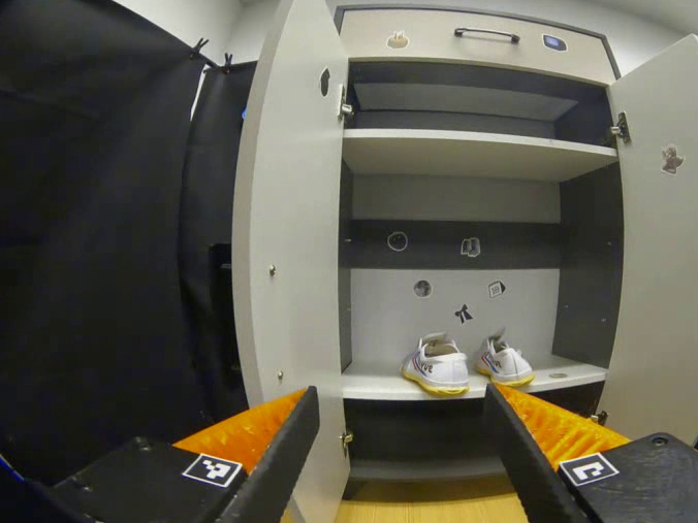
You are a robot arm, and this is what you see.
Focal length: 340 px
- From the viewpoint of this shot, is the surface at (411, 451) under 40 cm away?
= No.
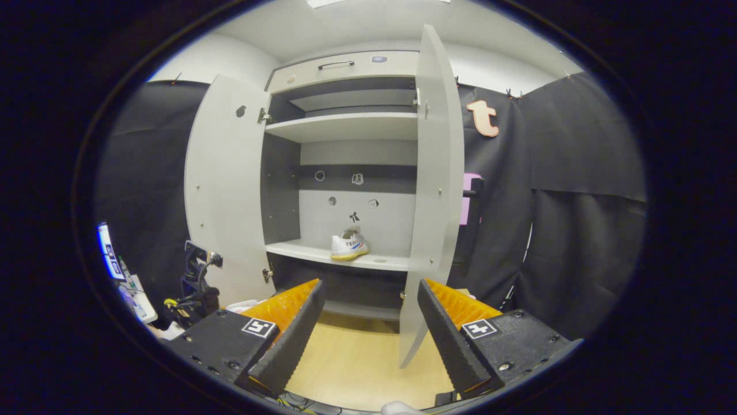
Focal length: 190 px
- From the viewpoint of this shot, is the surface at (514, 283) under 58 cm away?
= No.
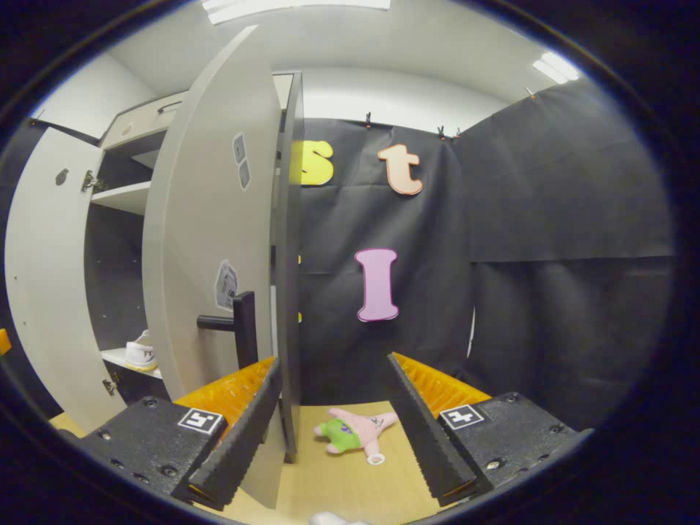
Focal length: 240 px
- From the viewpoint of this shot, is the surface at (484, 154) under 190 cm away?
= Yes.
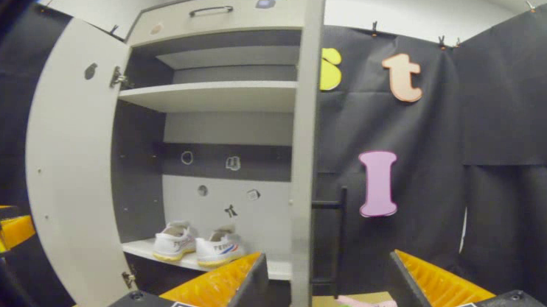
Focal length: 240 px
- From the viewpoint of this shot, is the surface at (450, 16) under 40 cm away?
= No.
